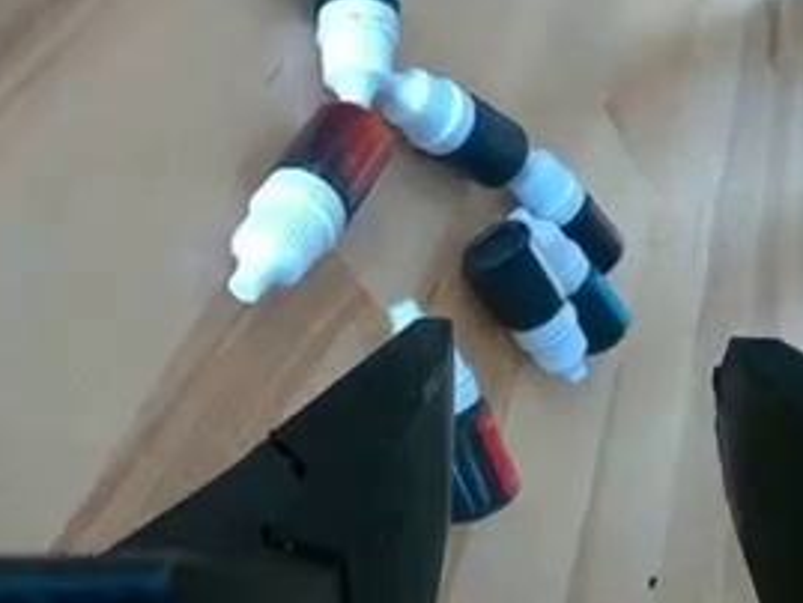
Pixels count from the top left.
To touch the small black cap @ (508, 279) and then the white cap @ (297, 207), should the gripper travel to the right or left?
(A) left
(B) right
A
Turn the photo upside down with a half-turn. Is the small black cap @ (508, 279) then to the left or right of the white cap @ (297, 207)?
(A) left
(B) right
A
